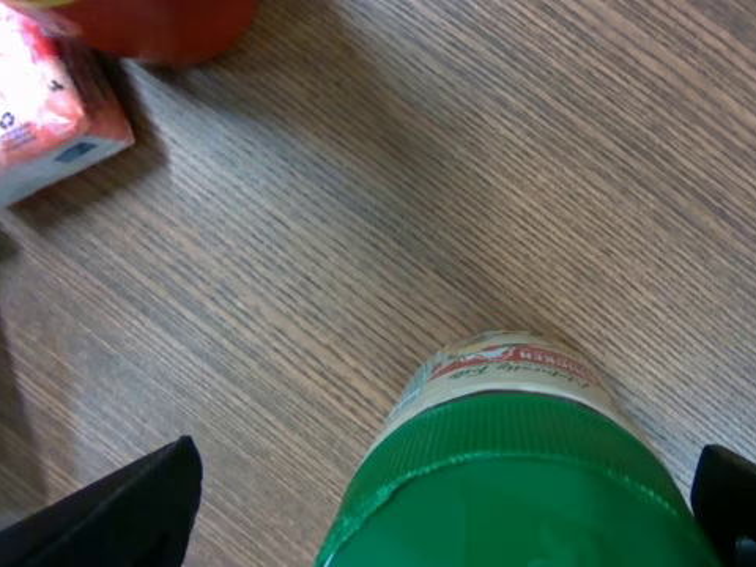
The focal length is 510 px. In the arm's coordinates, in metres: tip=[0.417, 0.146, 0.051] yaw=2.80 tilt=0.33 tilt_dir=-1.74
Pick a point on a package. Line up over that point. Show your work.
Package: pixel (37, 120)
Going straight down, the gripper lands at: (445, 469)
Gap right in the picture ≈ -0.112 m
Gap up in the picture ≈ 0.073 m
Picture right, in the arm's axes = (cos(yaw), sin(yaw)) = (cos(2.80), sin(2.80)) = (-0.942, 0.335)
Picture up, in the arm's axes = (-sin(yaw), cos(yaw)) = (-0.335, -0.942)
Move = gap right × picture right + gap up × picture up = -0.112 × (-0.942, 0.335) + 0.073 × (-0.335, -0.942) = (0.081, -0.106) m
New position = tip + move = (0.417, 0.146) + (0.081, -0.106) = (0.498, 0.040) m
Length of the move = √(0.081² + (-0.106)²) = 0.133 m
Lined up before moving (within 0.02 m)? 0.133 ≥ 0.02, so no
